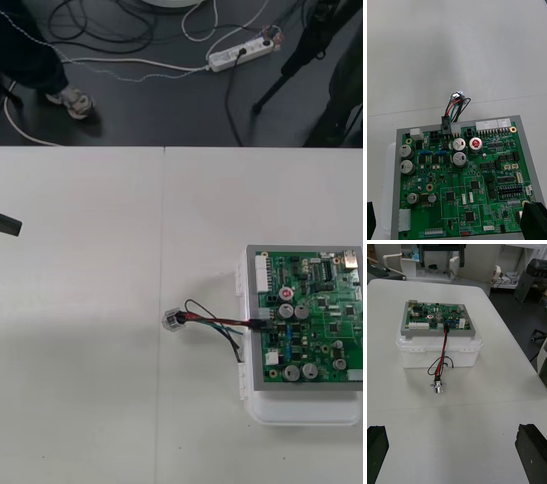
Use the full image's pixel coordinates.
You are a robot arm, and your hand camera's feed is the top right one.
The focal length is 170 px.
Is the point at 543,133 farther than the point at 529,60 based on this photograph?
No

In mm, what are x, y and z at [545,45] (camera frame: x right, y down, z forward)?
(266, -224, 519)

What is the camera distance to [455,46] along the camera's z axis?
548mm

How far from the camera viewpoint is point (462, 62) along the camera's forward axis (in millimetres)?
512

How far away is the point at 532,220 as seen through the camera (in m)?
0.085

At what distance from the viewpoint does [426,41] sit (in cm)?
57.3

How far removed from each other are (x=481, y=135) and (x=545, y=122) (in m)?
0.228

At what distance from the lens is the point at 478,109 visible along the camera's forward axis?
1.405 feet

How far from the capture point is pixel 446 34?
581 millimetres

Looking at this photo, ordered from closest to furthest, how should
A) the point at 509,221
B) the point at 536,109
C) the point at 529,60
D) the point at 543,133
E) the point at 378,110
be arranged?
1. the point at 509,221
2. the point at 543,133
3. the point at 536,109
4. the point at 378,110
5. the point at 529,60

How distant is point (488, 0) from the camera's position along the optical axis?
658mm

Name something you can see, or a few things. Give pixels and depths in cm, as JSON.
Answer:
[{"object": "plug", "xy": [446, 128], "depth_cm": 24.7}, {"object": "board", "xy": [464, 181], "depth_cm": 22.4}]

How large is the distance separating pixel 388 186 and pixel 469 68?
0.381 metres

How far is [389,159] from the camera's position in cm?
38.1

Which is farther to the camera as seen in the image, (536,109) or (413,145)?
(536,109)

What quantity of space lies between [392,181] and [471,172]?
0.706 ft

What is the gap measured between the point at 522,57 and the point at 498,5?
0.281 m

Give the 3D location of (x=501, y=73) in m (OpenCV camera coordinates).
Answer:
(0.126, -0.131, 0.479)
